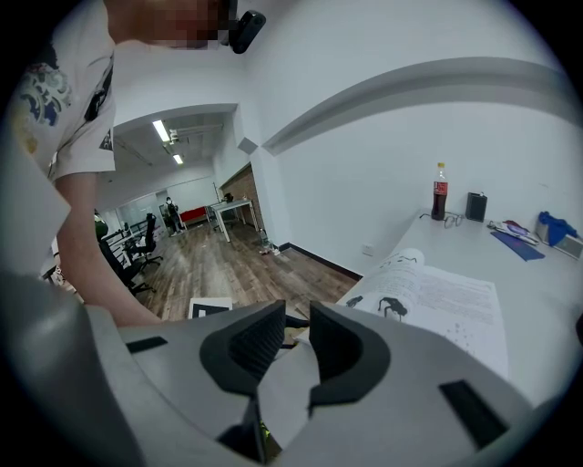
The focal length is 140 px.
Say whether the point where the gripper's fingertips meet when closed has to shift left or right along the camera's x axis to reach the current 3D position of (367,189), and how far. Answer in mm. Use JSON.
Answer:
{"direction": "right", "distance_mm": 537}

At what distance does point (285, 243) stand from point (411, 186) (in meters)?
1.728

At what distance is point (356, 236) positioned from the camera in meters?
1.097

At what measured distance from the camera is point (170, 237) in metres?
4.529

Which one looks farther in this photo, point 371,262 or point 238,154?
point 238,154

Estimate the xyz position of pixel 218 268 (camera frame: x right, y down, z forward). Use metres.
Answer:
(-1.143, 0.546, 1.915)

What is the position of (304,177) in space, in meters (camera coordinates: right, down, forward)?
(0.123, -0.585, 1.387)

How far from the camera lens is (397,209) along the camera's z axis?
749 millimetres

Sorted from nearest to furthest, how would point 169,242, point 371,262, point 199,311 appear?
point 199,311 < point 371,262 < point 169,242

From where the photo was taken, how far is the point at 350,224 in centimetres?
111.4

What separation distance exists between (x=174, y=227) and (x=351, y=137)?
6655 millimetres

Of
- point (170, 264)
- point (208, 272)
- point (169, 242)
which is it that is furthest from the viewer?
point (169, 242)

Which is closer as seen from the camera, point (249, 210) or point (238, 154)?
point (238, 154)

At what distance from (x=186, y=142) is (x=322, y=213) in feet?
17.312

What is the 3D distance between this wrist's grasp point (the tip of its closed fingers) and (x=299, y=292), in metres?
1.271

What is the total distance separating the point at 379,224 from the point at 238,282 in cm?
158.4

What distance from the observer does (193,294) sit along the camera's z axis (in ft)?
4.623

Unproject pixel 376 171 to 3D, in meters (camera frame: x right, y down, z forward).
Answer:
(0.553, -0.403, 0.784)

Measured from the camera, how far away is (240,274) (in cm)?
170.6

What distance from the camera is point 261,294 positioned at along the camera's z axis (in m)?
1.313

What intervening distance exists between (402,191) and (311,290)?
3.594 ft

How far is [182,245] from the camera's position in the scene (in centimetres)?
323.1

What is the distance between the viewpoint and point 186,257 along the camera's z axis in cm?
246.0

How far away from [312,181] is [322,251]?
776 mm

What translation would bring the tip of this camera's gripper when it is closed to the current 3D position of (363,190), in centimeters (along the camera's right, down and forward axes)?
(52.1, -36.3, 80.3)

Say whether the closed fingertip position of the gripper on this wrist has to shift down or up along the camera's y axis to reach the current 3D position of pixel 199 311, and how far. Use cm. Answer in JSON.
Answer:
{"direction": "down", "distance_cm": 4.7}

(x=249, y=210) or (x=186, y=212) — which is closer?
(x=249, y=210)
